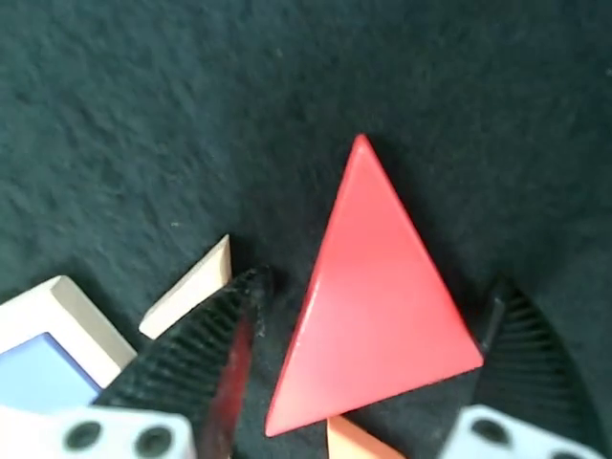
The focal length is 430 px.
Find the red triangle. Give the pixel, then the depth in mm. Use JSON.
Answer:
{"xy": [372, 244], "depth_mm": 100}

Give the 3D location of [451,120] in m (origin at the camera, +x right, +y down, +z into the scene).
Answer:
(0.033, -0.023, 0.095)

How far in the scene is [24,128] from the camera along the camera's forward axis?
103mm

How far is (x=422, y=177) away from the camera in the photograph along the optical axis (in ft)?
0.331

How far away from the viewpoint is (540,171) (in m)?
0.099

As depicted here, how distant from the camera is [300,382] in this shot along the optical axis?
0.120m

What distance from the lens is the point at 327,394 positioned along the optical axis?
0.120 meters

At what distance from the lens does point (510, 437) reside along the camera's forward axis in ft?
0.239

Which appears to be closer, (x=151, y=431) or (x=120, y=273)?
(x=151, y=431)

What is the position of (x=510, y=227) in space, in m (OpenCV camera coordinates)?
(0.050, 0.001, 0.105)

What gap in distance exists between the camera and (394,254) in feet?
0.329

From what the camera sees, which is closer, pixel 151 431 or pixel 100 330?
pixel 151 431

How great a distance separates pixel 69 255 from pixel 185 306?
0.116 ft

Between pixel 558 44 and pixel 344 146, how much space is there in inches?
1.86

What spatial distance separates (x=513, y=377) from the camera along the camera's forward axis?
8.6 cm

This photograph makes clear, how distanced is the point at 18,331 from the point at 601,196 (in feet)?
0.495

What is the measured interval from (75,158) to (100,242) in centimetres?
2.3
